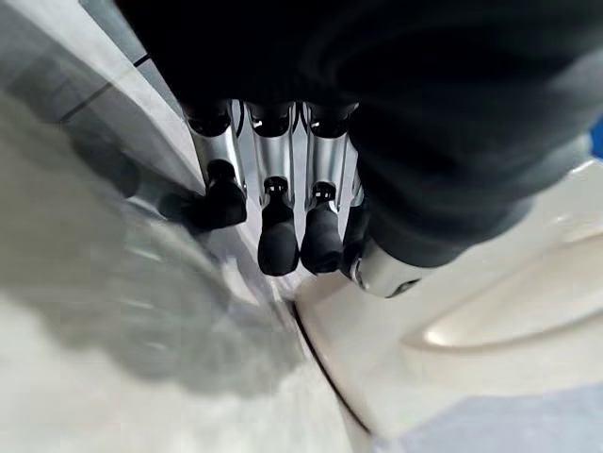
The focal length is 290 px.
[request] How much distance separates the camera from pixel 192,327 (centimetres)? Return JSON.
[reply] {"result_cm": 8.8}
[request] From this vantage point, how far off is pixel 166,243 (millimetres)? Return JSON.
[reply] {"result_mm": 100}
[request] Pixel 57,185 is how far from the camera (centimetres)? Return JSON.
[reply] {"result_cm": 7.0}
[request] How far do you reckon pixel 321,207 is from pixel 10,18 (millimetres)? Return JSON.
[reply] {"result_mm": 125}
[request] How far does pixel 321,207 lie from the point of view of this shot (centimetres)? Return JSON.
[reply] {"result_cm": 14.0}
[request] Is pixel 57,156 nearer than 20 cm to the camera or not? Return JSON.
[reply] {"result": true}
